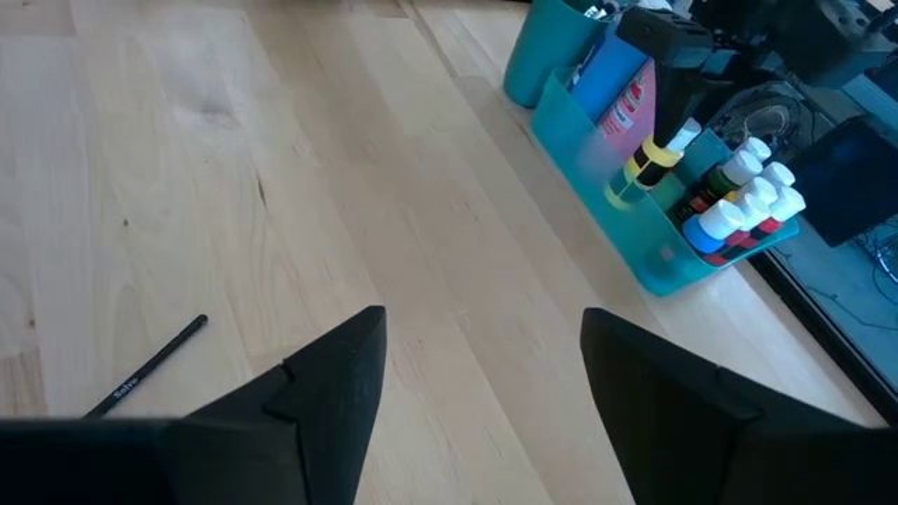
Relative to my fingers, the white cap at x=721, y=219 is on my right.
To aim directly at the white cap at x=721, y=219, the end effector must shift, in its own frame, down.
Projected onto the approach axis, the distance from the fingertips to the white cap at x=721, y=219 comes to 0.255 m.
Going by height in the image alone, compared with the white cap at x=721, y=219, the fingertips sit lower.
